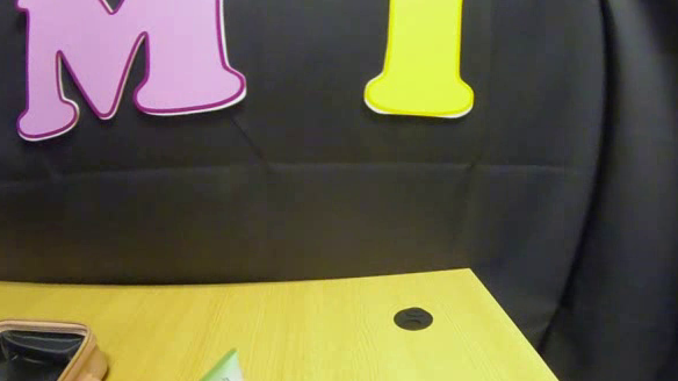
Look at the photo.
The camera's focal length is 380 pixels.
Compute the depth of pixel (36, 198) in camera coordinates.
Estimated at 0.461 m.
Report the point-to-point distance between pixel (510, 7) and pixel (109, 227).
About 0.734 m, straight-line.
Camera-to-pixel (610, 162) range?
Roughly 0.543 m from the viewpoint.
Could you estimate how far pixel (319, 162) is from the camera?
It's 0.519 m away.
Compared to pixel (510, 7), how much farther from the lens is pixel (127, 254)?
Pixel (127, 254) sits 0.071 m further back.
